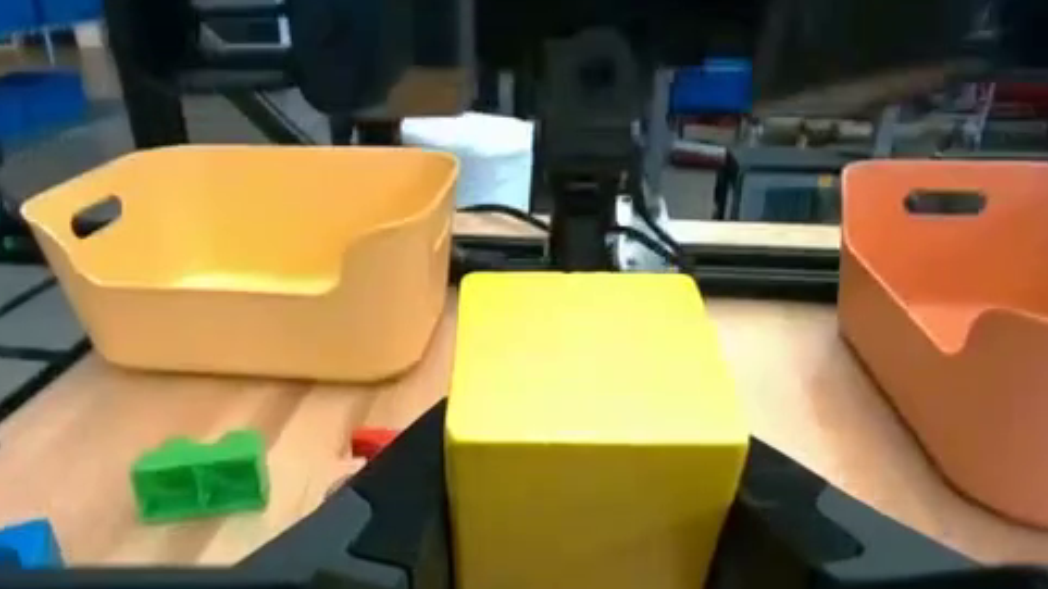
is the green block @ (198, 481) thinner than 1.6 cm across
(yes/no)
No
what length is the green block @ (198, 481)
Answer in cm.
Approximately 6.5 cm
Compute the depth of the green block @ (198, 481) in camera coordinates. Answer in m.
Approximately 0.362 m
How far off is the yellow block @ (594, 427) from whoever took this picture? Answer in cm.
Approximately 7.2 cm
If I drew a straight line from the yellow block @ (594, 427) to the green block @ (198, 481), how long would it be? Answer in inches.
Approximately 13.5 in
